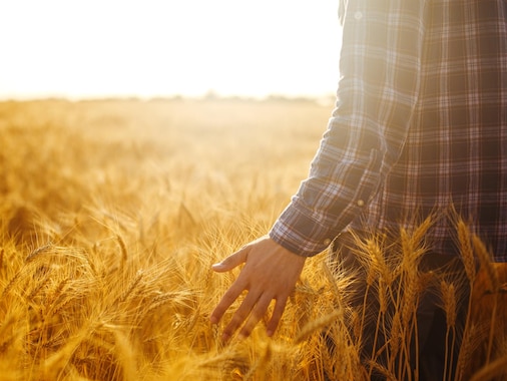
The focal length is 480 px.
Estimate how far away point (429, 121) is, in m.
0.970
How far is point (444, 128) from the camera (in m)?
0.965
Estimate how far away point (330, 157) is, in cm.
86.0
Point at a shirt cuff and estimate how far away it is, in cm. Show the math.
Location: (302, 232)
Edges: (275, 223), (331, 242)
Apparent size = sqrt((331 - 275)^2 + (242 - 223)^2) = 59 px
Actual size ≈ 10.5 cm
Distance from the camera = focal length * actual size / apparent size = 480 * 10.5 / 59 = 85.4 cm
